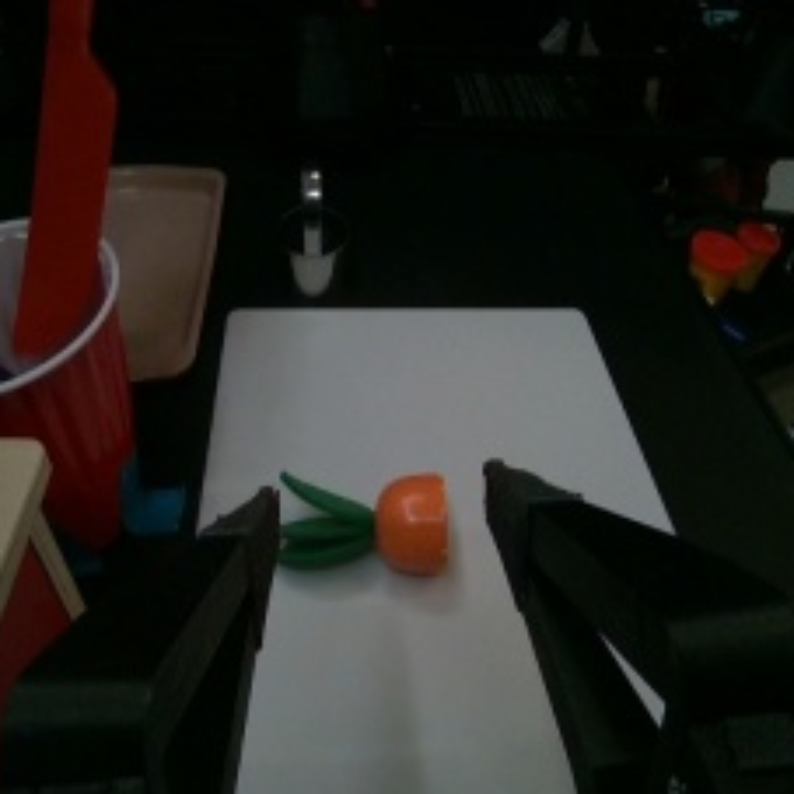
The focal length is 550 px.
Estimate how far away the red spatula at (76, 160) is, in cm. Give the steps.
Real size ≈ 3.0 cm
Edge pixels: (40, 156), (106, 164)
Size in pixels = √((106 − 40)² + (164 − 156)²) = 66 px
Distance = focal length × real size / size in pixels = 550 × 3.0 / 66 = 25.0 cm
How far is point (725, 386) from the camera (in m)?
0.388
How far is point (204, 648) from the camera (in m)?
0.091
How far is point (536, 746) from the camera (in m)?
0.248
